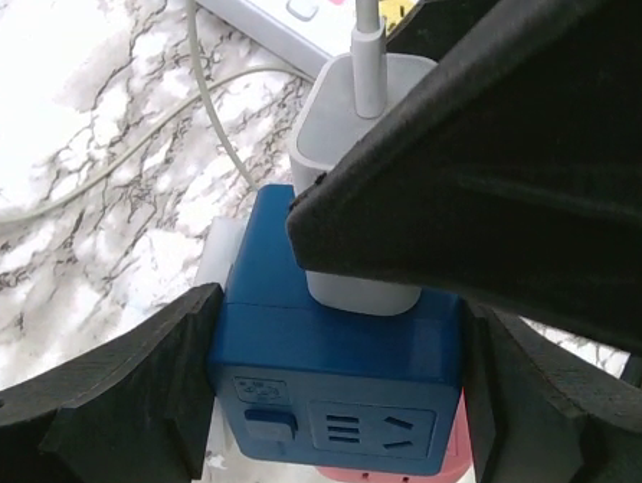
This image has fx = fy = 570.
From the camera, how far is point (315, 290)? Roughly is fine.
around 5in
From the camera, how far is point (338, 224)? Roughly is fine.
around 4in
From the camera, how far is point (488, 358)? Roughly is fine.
around 4in
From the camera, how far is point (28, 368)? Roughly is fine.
around 10in
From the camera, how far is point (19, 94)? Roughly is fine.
around 12in
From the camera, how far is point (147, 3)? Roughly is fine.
around 13in
